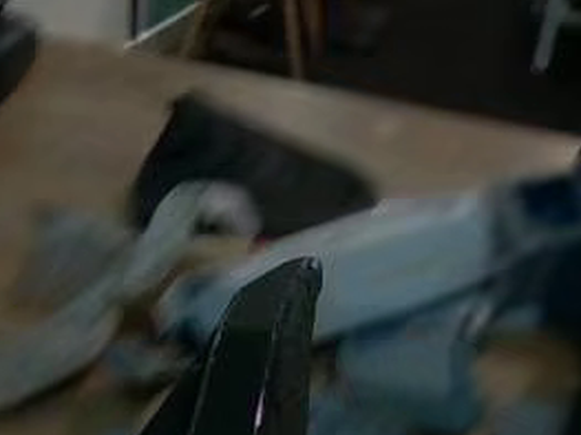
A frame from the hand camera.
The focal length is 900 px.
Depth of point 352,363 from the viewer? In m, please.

0.312

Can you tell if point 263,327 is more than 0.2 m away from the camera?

No

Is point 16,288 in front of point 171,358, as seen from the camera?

No

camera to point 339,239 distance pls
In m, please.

0.339

